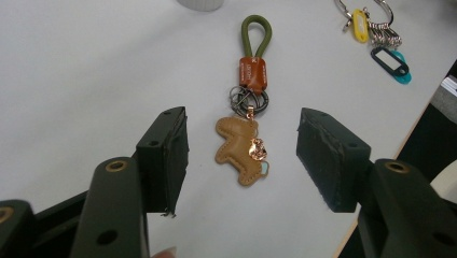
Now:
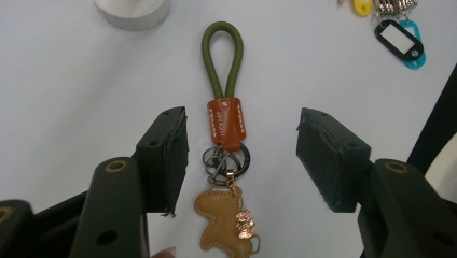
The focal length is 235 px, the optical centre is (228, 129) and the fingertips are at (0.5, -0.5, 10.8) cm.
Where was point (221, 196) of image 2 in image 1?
[240, 123]
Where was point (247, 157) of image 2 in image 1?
[266, 100]
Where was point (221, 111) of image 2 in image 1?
[250, 64]
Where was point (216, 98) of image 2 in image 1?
[247, 56]
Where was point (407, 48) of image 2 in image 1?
[396, 67]
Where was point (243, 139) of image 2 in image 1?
[264, 89]
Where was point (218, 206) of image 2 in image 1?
[236, 129]
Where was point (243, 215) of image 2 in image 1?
[257, 142]
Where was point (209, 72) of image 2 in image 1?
[244, 42]
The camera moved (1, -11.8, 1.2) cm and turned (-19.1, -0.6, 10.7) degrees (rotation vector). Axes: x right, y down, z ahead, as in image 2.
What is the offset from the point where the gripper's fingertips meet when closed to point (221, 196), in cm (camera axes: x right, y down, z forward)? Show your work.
Match in image 1: (240, 123)
Lens distortion: small
Without the rotation = (240, 123) rotated by (19.1, 0.6, -10.7) degrees = (234, 39)
Disparity in y = 39 - 196 = -157 px
Pixels from centre = 39 - 129 = -90 px
Depth = (focal length * move down - pixels from centre * move ahead) / disparity = (235 * (-11.8) - (-90) * 1.2) / (-157) = (-2773 - (-108)) / (-157) = -2665 / (-157) = 17.0 cm
Right of the camera = (x - centre x) * depth / focal length = (221 - 228) * 17.0 / 235 = -0.5 cm
Down from the camera = (y - centre y) * depth / focal length = (196 - 129) * 17.0 / 235 = 4.8 cm
From the fingertips = (right, down, depth) - fingertips = (-0.5, 4.8, 17.0) - (0.5, -0.5, 10.8) = (-1.0, 5.3, 6.2) cm
Between the fingers? no
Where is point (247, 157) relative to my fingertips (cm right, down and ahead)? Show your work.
Match in image 1: (266, 100)
Lens distortion: small
Without the rotation = (266, 100) rotated by (19.1, 0.6, -10.7) degrees = (258, 6)
Disparity in y = 6 - 157 = -151 px
Pixels from centre = 6 - 129 = -123 px
Depth = (focal length * move down - pixels from centre * move ahead) / disparity = (235 * (-11.8) - (-123) * 1.2) / (-151) = (-2773 - (-147.6)) / (-151) = -2625.4 / (-151) = 17.4 cm
Right of the camera = (x - centre x) * depth / focal length = (247 - 228) * 17.4 / 235 = 1.4 cm
Down from the camera = (y - centre y) * depth / focal length = (157 - 129) * 17.4 / 235 = 2.1 cm
From the fingertips = (right, down, depth) - fingertips = (1.4, 2.1, 17.4) - (0.5, -0.5, 10.8) = (0.9, 2.6, 6.6) cm
Between the fingers? no
